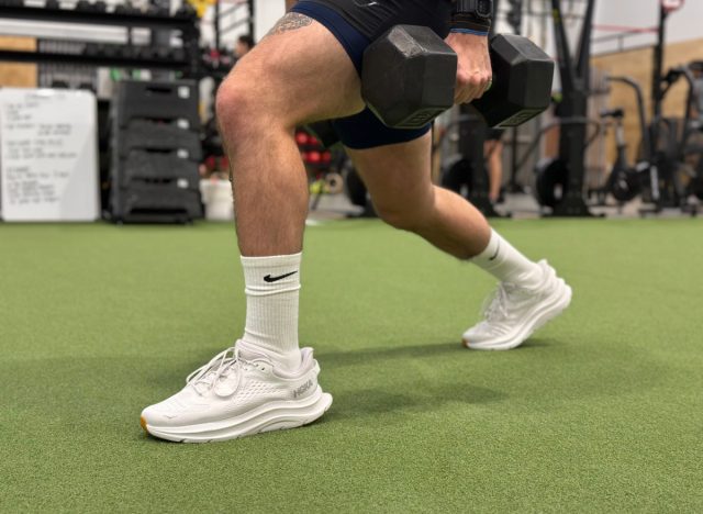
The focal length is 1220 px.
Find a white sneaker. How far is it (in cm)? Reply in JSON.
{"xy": [240, 400], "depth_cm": 180.4}
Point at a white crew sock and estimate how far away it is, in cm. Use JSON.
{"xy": [272, 308], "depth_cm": 180.9}
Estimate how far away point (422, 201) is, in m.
2.202
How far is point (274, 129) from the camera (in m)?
1.794
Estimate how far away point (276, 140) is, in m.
1.795
